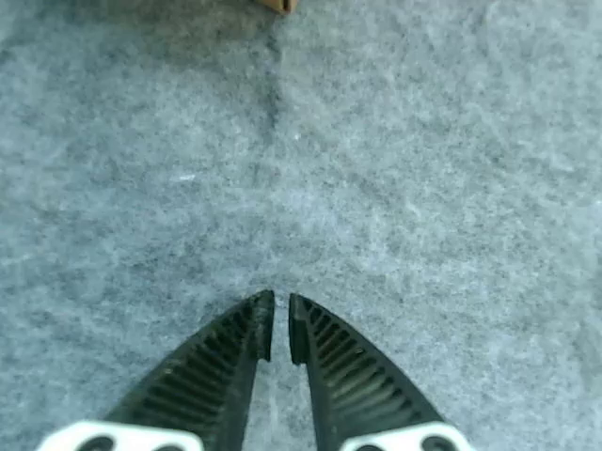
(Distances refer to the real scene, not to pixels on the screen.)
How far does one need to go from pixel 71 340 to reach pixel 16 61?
90mm

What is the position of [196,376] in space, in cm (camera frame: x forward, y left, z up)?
(9.1, 2.5, -3.2)

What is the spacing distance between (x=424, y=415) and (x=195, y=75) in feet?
0.392

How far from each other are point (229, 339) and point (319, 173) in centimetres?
6.1

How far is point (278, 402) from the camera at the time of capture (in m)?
0.128

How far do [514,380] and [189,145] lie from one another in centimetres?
12.9

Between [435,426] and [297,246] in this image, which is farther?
[297,246]

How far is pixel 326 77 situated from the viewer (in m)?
0.143

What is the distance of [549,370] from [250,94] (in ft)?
0.437

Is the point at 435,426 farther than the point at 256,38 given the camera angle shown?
No

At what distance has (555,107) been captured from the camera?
0.492 ft

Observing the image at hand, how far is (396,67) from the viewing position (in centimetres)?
14.6

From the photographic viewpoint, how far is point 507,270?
0.141 meters

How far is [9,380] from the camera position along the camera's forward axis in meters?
0.122

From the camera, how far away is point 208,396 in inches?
3.43

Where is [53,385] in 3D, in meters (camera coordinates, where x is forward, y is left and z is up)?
(0.123, 0.075, -0.046)

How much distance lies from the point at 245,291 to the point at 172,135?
0.181 feet

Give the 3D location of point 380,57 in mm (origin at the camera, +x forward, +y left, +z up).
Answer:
(146, -23, 58)

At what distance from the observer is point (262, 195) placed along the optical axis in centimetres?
13.6

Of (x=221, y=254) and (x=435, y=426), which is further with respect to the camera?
(x=221, y=254)

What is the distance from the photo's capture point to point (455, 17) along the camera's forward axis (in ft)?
0.494
